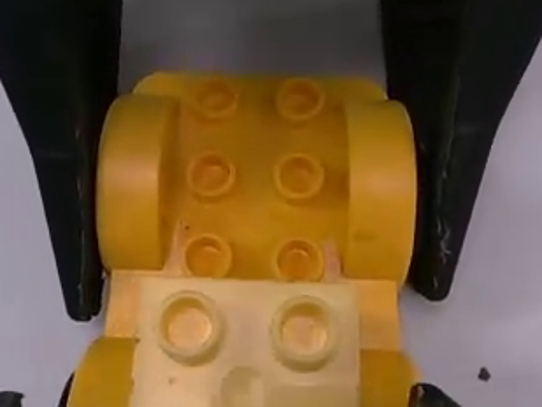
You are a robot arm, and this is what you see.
- please estimate depth for point column 258, row 25
Use cm. Digits only.
= 16.6
- please estimate depth for point column 339, row 311
Use cm. Digits only.
= 10.8
- please estimate depth for point column 386, row 190
Use cm. Digits only.
= 11.7
